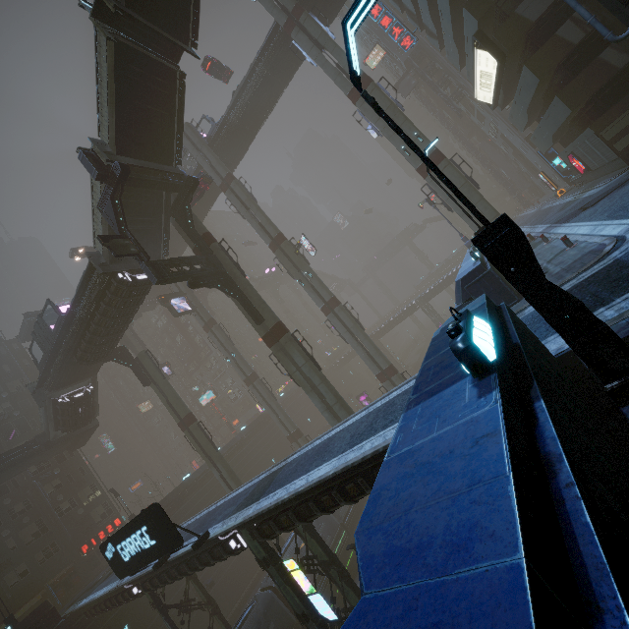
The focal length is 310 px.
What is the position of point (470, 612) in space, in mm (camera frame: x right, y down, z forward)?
(600, 1148, 1211)

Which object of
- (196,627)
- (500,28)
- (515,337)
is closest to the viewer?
(515,337)

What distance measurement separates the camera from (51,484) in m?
38.8

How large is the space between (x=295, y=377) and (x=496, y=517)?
73.9 ft

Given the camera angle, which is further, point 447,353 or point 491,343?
point 447,353

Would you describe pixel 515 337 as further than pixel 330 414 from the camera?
No

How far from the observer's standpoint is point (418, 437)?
2.85 m

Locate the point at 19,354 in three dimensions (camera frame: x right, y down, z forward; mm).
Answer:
(-43285, 5834, 46094)

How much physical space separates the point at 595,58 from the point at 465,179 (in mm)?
9452

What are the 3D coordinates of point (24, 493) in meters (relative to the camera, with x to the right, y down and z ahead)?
(-34.89, 21.55, 37.78)

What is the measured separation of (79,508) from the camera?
1535 inches

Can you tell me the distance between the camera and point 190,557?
17.8 metres

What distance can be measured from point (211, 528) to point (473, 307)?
54.5 feet

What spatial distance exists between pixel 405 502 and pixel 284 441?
55.7 m

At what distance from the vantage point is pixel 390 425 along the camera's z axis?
401 inches

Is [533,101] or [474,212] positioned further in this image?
[533,101]

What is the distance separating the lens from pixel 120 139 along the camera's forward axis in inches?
745

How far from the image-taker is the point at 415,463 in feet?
8.16

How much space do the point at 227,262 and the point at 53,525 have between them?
40.4 meters

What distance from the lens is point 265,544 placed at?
48.5 feet

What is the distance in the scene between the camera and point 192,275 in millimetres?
21203

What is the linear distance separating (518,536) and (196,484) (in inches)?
1874

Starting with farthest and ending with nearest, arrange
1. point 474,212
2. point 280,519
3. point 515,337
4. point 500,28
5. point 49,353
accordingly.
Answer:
1. point 49,353
2. point 500,28
3. point 280,519
4. point 474,212
5. point 515,337
